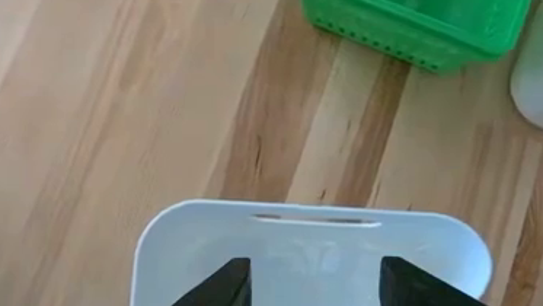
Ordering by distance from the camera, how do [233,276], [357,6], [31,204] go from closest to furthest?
1. [233,276]
2. [357,6]
3. [31,204]

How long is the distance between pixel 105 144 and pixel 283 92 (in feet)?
0.351

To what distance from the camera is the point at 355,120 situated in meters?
0.277

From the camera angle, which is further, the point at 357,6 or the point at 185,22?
the point at 185,22

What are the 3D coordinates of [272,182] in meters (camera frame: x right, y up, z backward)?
(0.001, -0.017, -0.269)

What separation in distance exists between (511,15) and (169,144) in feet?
0.624

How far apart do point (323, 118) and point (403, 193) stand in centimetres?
6.3

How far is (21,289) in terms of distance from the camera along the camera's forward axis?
255 millimetres

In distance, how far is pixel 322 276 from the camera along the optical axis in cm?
25.3

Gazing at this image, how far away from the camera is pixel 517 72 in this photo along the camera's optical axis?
0.271m

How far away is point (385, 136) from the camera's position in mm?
275

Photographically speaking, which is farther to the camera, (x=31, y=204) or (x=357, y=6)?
(x=31, y=204)

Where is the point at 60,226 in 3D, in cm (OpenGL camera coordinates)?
(-11.9, -4.2, -26.3)

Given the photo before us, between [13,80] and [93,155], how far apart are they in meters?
0.066

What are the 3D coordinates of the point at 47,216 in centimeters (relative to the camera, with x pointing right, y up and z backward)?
(-12.6, -3.6, -26.4)

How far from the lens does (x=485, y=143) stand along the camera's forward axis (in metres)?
0.274

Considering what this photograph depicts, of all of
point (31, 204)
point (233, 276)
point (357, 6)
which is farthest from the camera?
point (31, 204)

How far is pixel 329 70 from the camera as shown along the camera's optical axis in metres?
0.284

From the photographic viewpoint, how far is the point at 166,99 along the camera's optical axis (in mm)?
280

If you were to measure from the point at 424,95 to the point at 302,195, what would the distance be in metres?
0.094

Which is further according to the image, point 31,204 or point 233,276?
point 31,204

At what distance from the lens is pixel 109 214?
264 millimetres

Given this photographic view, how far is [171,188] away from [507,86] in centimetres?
20.7
